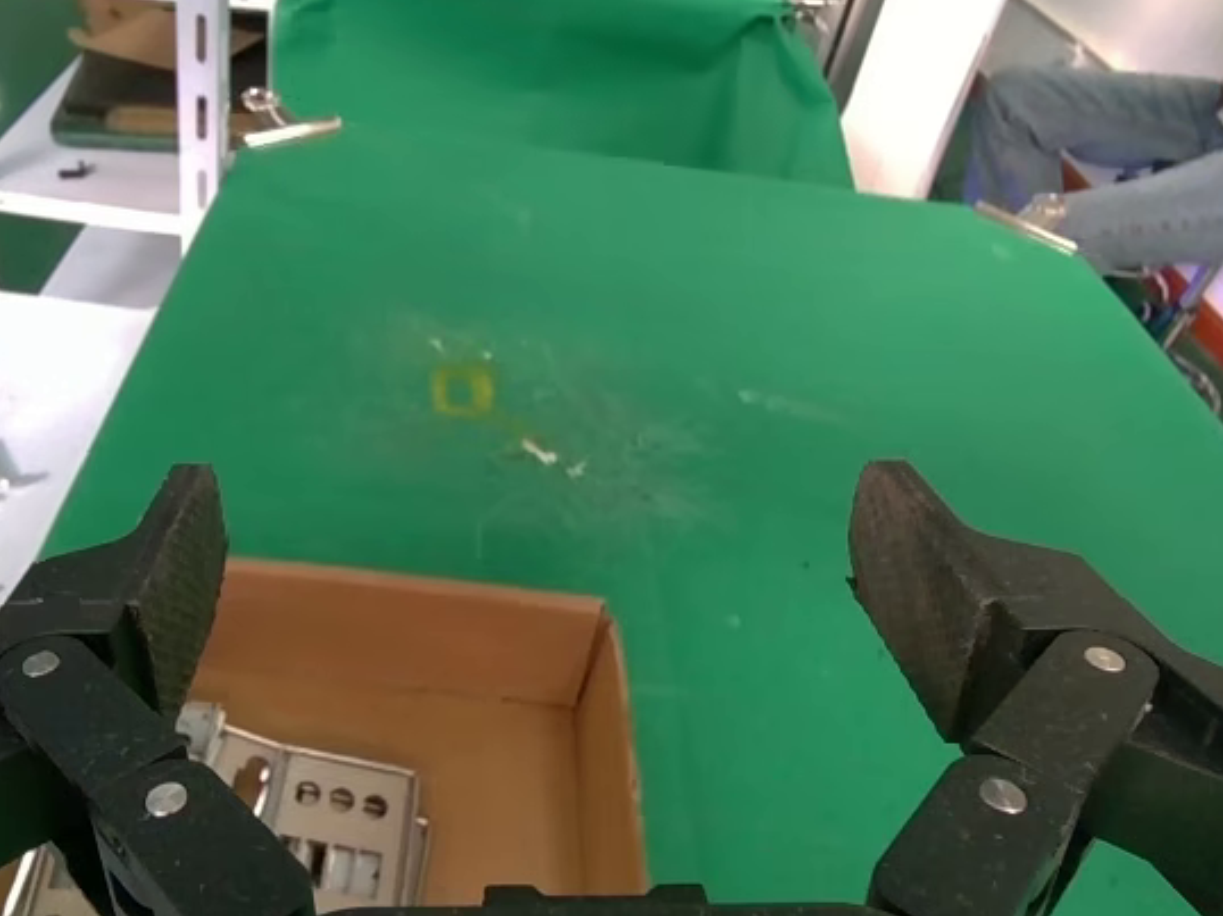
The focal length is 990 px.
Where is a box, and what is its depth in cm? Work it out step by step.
Position in the image: (446, 678)
Opposite edges: (227, 717), (636, 766)
Size in pixels = sqrt((636 - 227)^2 + (766 - 717)^2) = 412 px
True size ≈ 14.4 cm
Distance from the camera = focal length * true size / size in pixels = 990 * 14.4 / 412 = 34.6 cm
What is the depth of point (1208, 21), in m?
2.38
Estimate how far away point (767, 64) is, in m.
1.18
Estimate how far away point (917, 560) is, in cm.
13.6
